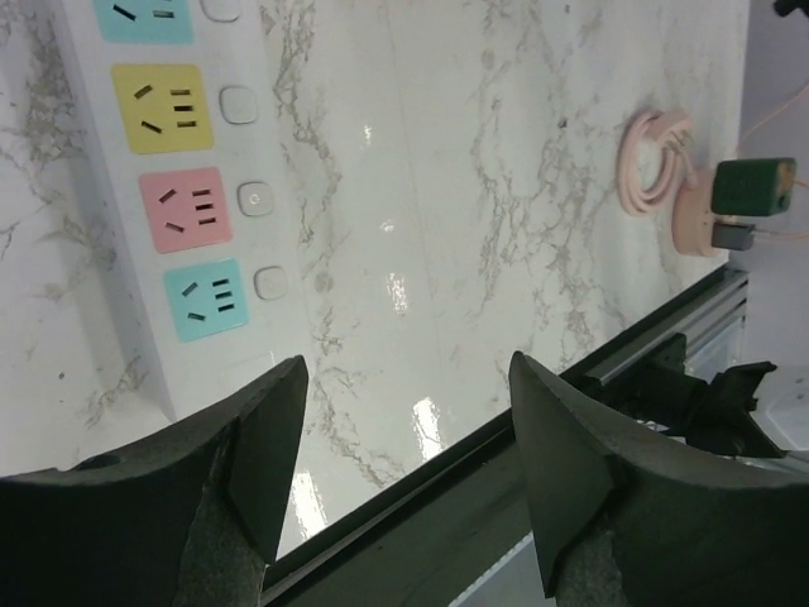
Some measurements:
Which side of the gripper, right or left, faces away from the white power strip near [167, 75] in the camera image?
right
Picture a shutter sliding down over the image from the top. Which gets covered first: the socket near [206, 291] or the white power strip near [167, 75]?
the white power strip
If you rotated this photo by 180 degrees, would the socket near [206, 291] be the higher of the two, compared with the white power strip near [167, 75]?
yes
